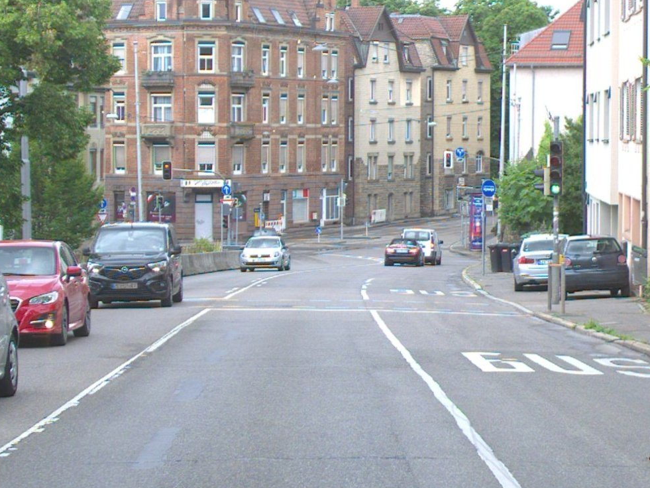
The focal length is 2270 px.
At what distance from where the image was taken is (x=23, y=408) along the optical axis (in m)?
20.0

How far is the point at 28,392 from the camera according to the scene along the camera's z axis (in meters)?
21.7

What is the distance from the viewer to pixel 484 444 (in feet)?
53.3

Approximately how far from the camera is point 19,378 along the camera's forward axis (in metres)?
20.7

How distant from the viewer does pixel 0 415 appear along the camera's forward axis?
19.1 m

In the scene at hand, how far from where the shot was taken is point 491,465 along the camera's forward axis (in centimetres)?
1475
